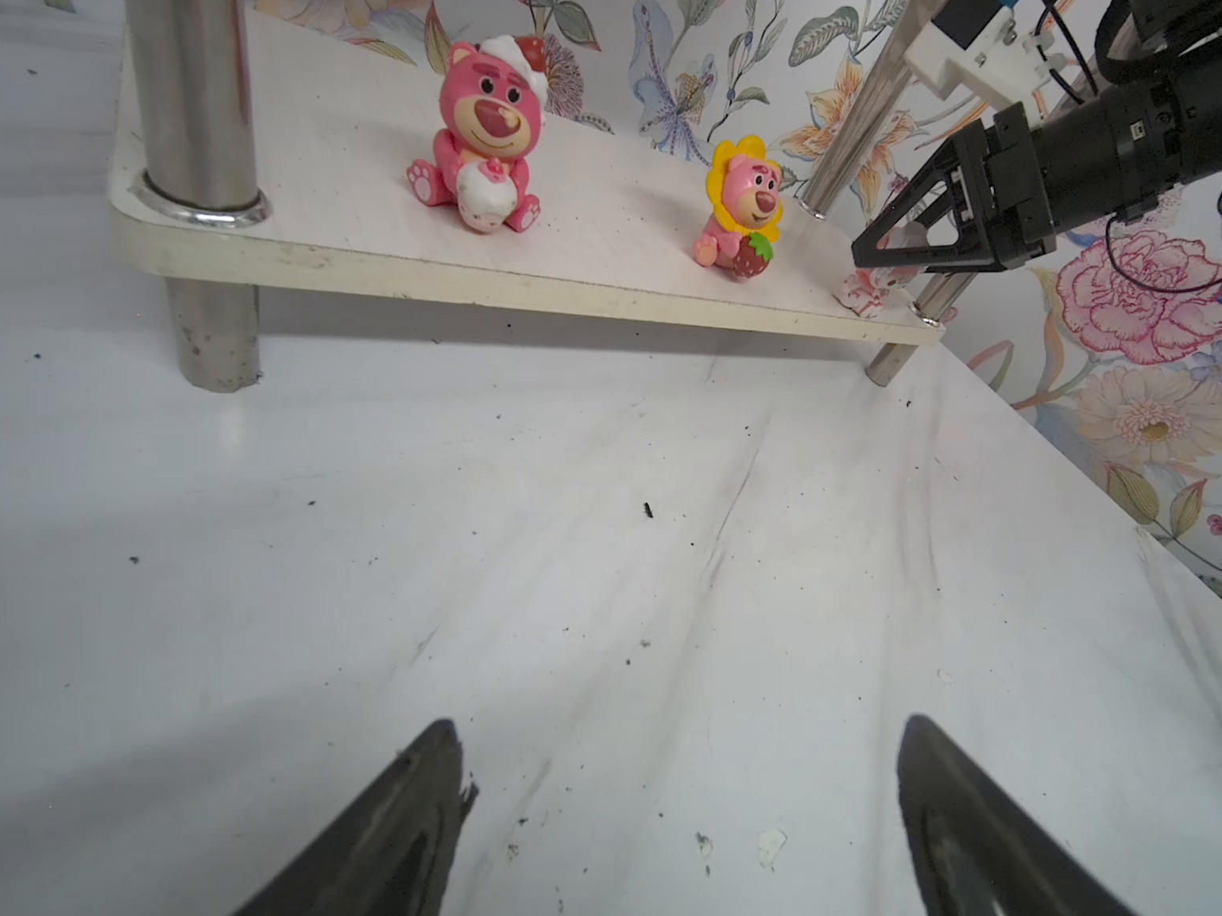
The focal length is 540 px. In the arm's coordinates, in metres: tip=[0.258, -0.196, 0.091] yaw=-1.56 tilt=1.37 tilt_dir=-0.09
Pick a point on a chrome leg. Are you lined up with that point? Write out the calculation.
Chrome leg: pixel (184, 17)
Where the gripper would land if lowered vertically: (541, 886)
Error right in the image ~ -0.147 m
Error up in the image ~ 0.124 m
Image right, in the arm's axes = (cos(yaw), sin(yaw)) = (cos(-1.56), sin(-1.56)) = (0.011, -1.000)
Image up, in the arm's axes = (-sin(yaw), cos(yaw)) = (1.000, 0.011)
Move = error right * image right + error up * image up = -0.147 * (0.011, -1.000) + 0.124 * (1.000, 0.011) = (0.122, 0.148) m
Goal = tip + move = (0.258, -0.196) + (0.122, 0.148) = (0.380, -0.048) m
Length of the move = sqrt(0.122**2 + 0.148**2) = 0.192 m
Lined up (within 0.02 m)? 0.192 >= 0.02, so no
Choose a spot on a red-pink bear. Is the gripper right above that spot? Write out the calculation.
Red-pink bear: pixel (496, 83)
Where the gripper would land if lowered vertically: (541, 886)
Error right in the image ~ -0.088 m
Error up in the image ~ 0.191 m
Image right, in the arm's axes = (cos(yaw), sin(yaw)) = (cos(-1.56), sin(-1.56)) = (0.011, -1.000)
Image up, in the arm's axes = (-sin(yaw), cos(yaw)) = (1.000, 0.011)
Move = error right * image right + error up * image up = -0.088 * (0.011, -1.000) + 0.191 * (1.000, 0.011) = (0.190, 0.090) m
Goal = tip + move = (0.258, -0.196) + (0.190, 0.090) = (0.448, -0.106) m
Length of the move = sqrt(0.190**2 + 0.090**2) = 0.210 m
Lined up (within 0.02 m)? 0.210 >= 0.02, so no
